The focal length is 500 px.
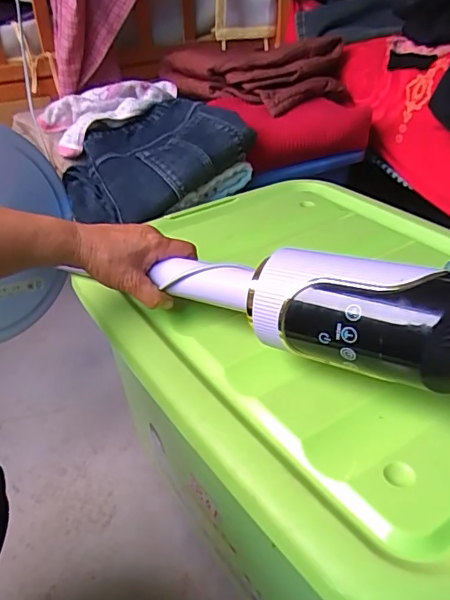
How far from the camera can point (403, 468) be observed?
0.374 m

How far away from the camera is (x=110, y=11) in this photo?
0.955m

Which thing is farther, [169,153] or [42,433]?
[42,433]

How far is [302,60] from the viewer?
0.987 meters

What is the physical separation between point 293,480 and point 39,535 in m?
0.545

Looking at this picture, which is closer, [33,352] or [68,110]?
[68,110]

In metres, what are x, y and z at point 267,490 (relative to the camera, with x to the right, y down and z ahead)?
(0.031, 0.138, 0.363)

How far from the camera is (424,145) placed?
3.149 feet

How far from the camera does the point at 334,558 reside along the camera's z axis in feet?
1.050

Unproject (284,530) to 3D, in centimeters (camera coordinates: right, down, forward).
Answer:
(4.0, 15.7, 34.1)

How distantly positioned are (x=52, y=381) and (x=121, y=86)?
0.578 m

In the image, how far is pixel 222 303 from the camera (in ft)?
1.552

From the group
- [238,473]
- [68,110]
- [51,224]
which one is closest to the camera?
[238,473]

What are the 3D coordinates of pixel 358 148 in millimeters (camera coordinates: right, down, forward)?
(251, -286, 971)

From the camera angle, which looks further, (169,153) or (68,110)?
(68,110)

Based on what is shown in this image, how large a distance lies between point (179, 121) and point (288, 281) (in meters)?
0.534

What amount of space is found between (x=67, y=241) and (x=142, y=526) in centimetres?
48.6

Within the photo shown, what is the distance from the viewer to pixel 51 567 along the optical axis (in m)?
0.699

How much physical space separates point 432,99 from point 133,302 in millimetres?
690

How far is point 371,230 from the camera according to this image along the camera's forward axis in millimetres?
721

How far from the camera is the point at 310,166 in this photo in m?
0.929

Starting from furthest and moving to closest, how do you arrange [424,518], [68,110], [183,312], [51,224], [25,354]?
1. [25,354]
2. [68,110]
3. [183,312]
4. [51,224]
5. [424,518]

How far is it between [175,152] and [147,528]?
573 mm
